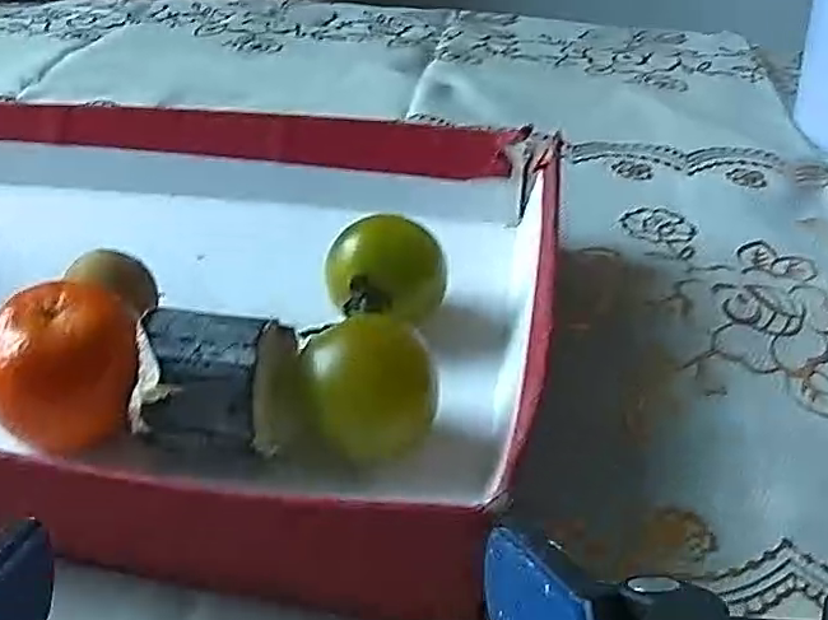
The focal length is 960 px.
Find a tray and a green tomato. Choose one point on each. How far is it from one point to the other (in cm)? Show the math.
Tray: pixel (240, 227), depth ≈ 33.6 cm
Green tomato: pixel (389, 261), depth ≈ 26.2 cm
Difference in the image plane ≈ 4.6 cm
Depth difference = 33.6 - 26.2 = 7.4 cm
Distance = sqrt(difference in the image plane^2 + depth difference^2) = sqrt(4.6^2 + 7.4^2) = 8.7 cm
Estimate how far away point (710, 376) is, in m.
0.259
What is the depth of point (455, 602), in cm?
17.8
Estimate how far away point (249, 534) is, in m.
0.178
